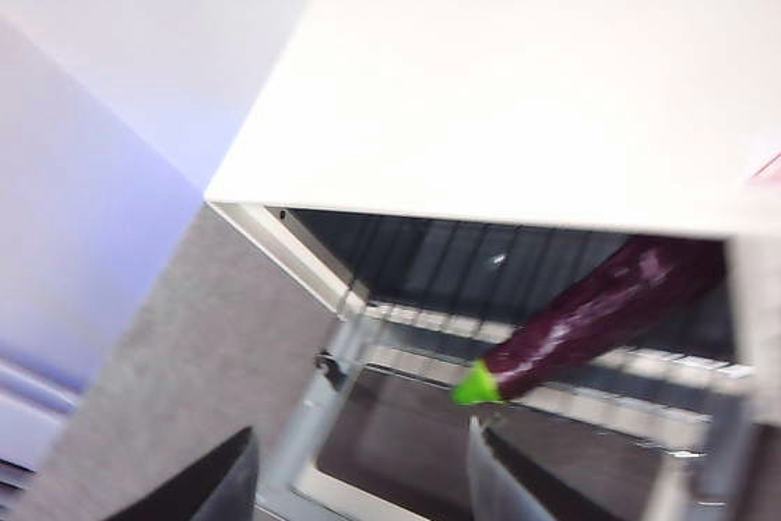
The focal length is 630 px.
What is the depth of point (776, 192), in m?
0.20
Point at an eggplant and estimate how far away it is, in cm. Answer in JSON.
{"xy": [654, 274], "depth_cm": 29.9}
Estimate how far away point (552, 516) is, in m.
0.09
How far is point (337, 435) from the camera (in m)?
0.50
